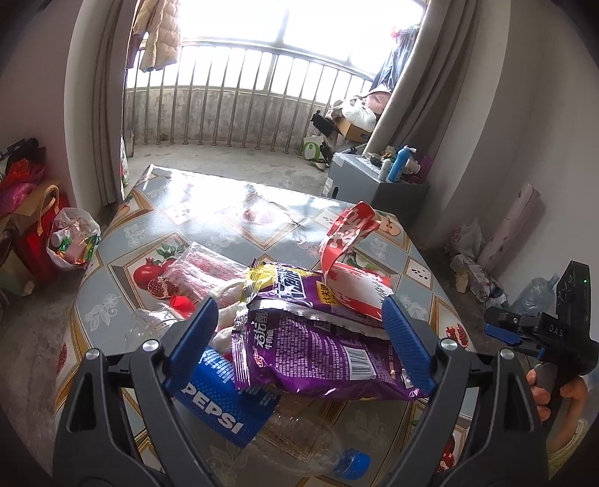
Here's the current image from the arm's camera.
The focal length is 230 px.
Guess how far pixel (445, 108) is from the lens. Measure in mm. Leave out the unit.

1164

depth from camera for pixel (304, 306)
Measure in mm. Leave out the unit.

200

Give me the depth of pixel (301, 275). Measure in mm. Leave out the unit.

262

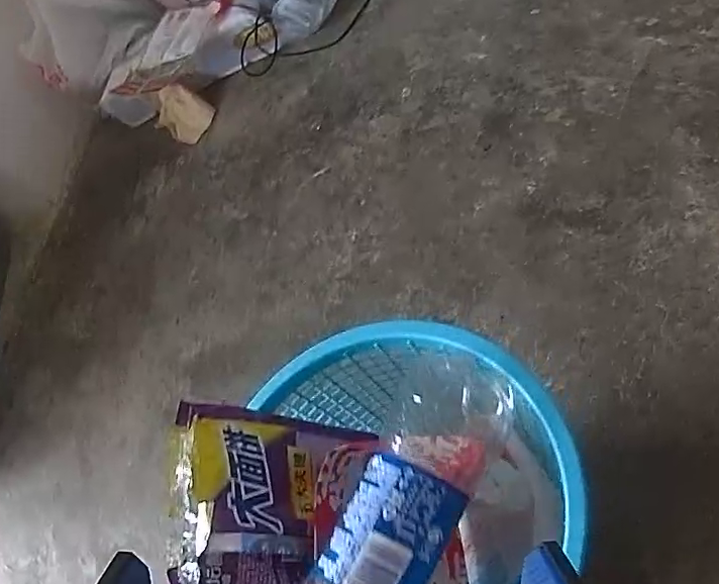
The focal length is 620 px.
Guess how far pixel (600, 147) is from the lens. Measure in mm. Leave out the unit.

635

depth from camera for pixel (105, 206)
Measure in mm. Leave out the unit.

1088

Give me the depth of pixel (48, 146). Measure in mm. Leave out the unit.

1185

